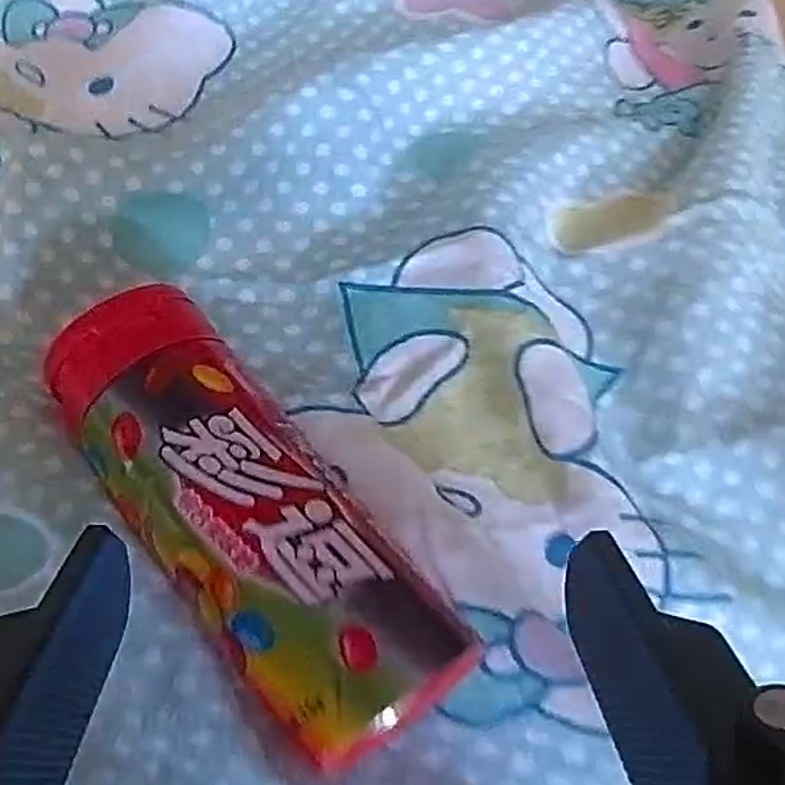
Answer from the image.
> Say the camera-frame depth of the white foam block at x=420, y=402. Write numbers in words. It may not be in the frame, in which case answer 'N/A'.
N/A
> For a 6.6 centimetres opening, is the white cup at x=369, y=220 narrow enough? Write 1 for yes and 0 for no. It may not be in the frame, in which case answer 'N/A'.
N/A
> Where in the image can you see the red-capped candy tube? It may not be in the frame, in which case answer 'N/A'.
x=257, y=520
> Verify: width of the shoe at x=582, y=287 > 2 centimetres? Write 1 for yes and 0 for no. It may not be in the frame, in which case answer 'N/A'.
N/A
